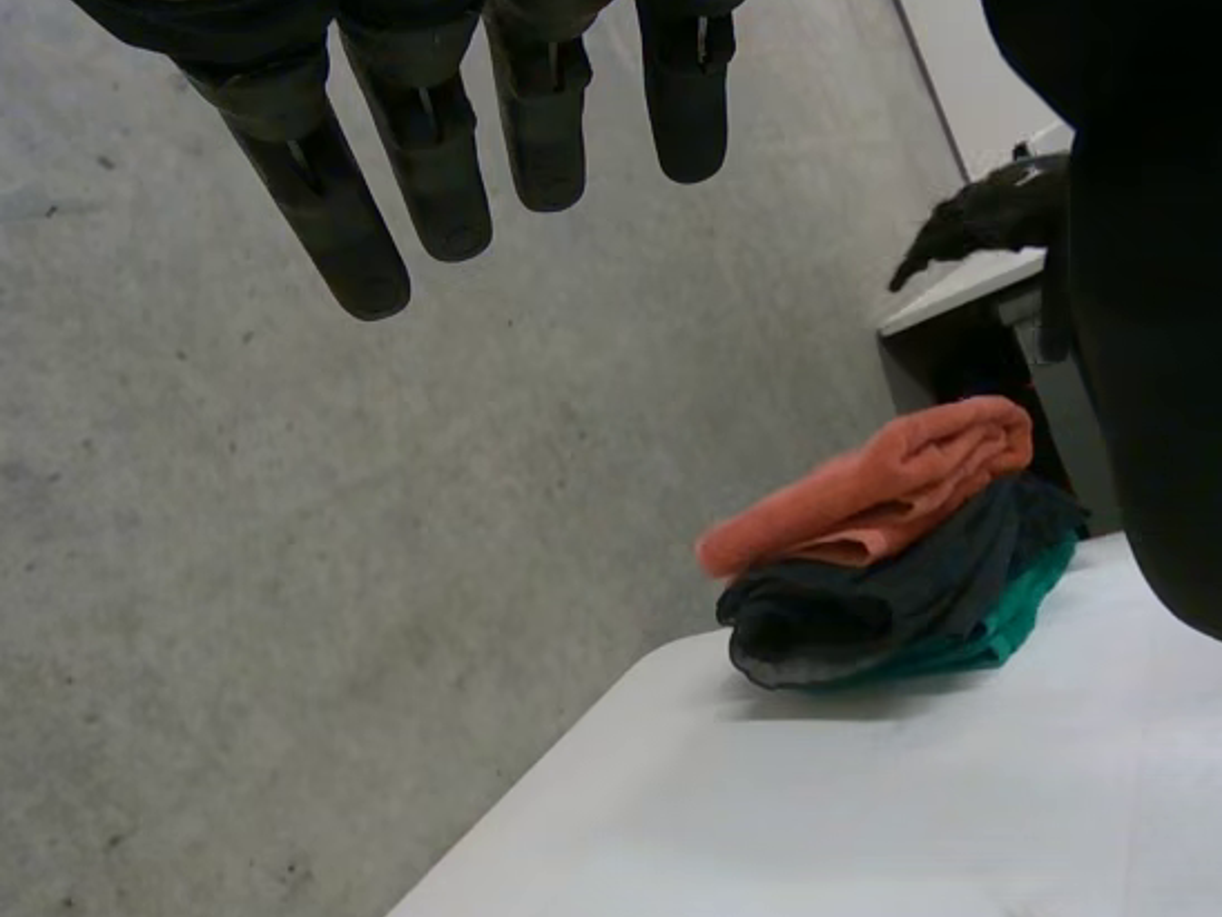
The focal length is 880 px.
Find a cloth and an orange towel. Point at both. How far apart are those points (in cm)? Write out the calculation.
Cloth: pixel (815, 623), depth ≈ 60.5 cm
Orange towel: pixel (879, 496), depth ≈ 57.2 cm
Offset across the image ≈ 9.5 cm
Depth offset = 60.5 - 57.2 = 3.3 cm
Distance = √(offset across the image² + depth offset²) = √(9.5² + 3.3²) = 10.1 cm
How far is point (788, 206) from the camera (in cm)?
156.8
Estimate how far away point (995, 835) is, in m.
0.436
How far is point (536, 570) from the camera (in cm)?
88.7
